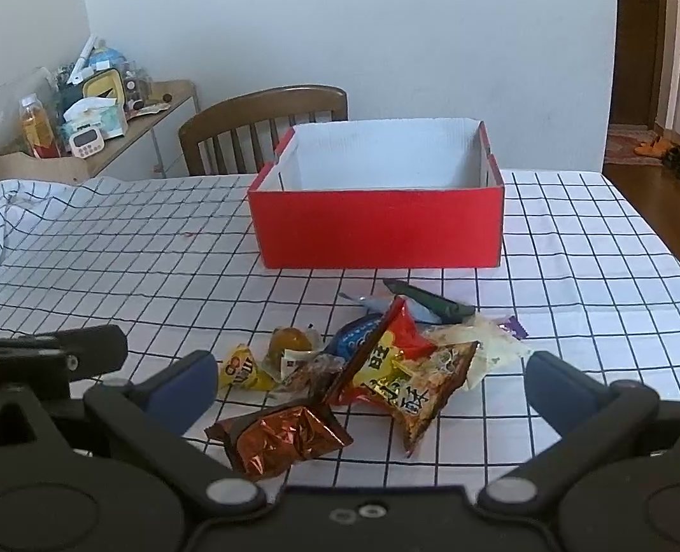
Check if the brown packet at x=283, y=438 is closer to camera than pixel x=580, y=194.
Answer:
Yep.
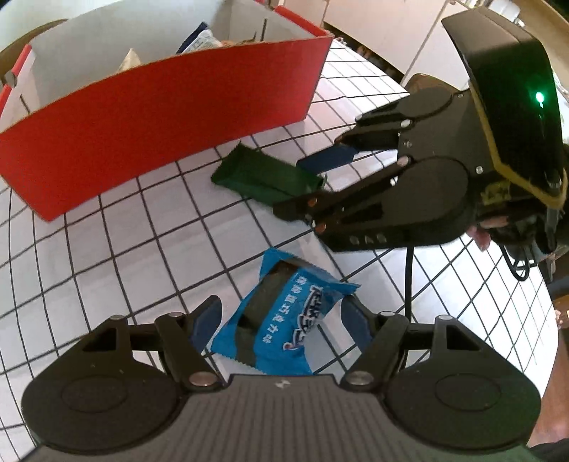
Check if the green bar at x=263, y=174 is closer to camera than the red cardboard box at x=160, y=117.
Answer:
Nope.
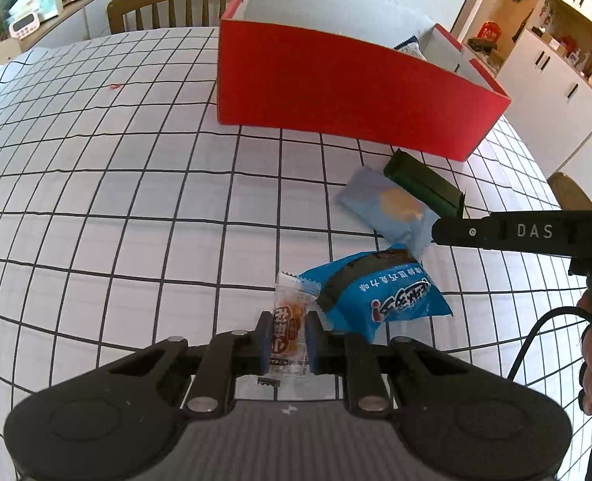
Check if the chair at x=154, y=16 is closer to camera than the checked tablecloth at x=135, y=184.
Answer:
Nope.
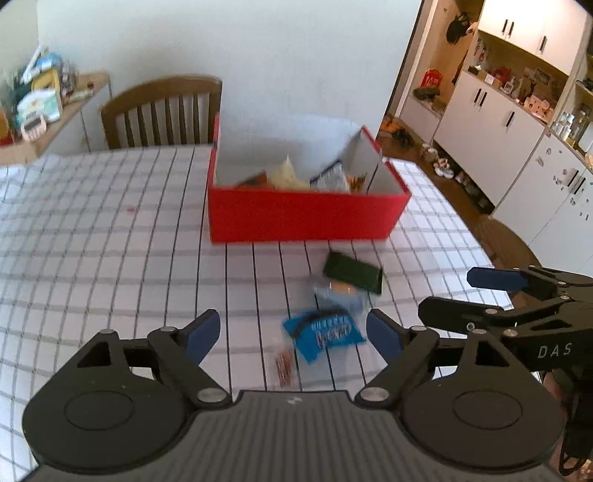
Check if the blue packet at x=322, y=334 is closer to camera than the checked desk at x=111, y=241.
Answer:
Yep.
